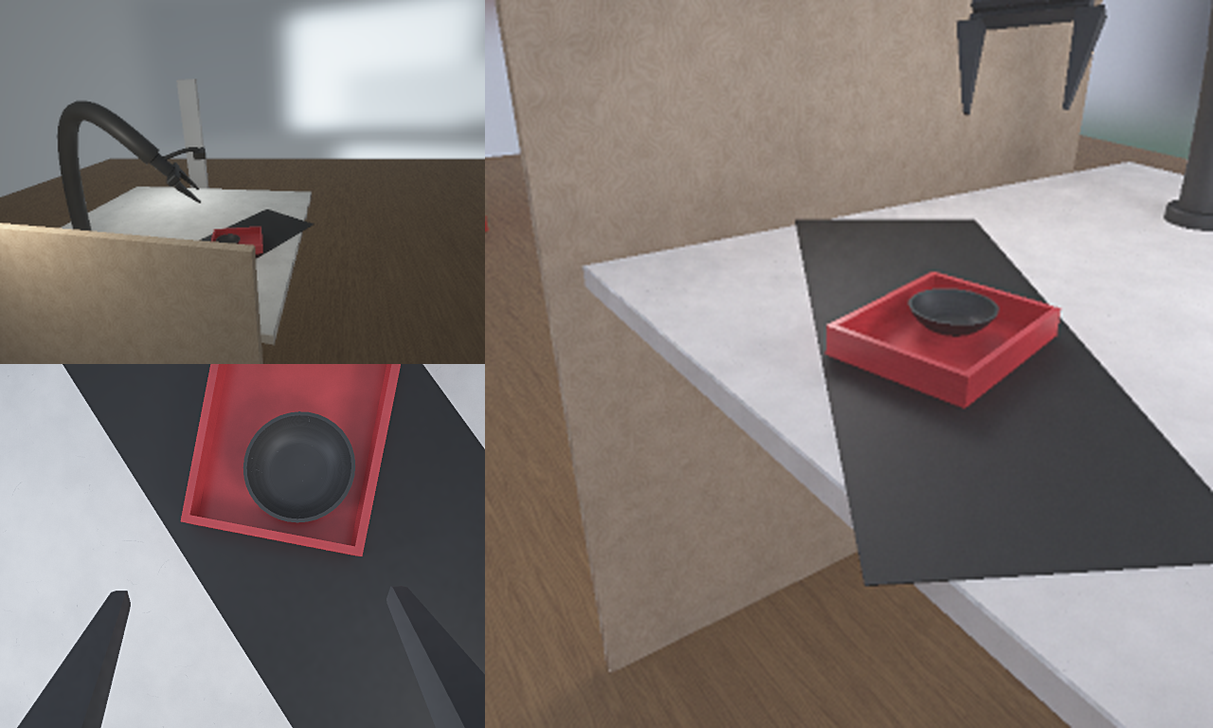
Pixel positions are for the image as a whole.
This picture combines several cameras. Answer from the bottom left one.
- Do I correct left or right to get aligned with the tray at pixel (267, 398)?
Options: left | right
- right
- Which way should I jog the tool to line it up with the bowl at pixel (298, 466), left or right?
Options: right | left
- right
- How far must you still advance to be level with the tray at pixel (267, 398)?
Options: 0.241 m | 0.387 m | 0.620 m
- 0.241 m
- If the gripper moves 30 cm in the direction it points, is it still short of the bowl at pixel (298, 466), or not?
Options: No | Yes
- No
